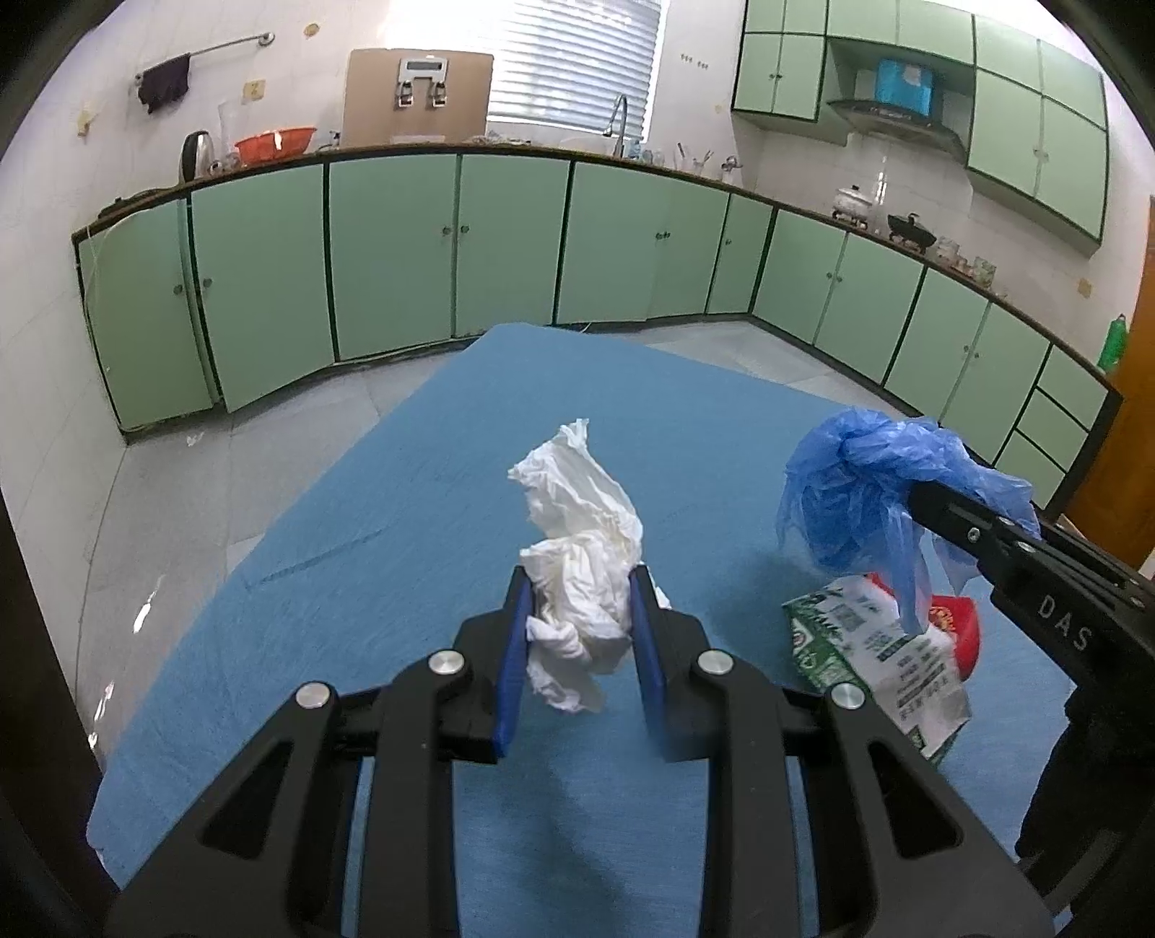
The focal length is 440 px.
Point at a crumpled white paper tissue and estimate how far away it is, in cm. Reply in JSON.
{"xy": [578, 578], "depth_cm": 10.7}
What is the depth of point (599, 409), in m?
0.342
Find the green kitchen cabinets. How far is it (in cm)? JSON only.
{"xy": [390, 246], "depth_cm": 115.8}
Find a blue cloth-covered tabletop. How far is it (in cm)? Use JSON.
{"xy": [362, 578], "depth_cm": 19.4}
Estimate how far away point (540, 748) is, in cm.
14.5
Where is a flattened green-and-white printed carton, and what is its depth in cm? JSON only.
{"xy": [874, 657], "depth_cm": 14.6}
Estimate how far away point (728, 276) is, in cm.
206.6
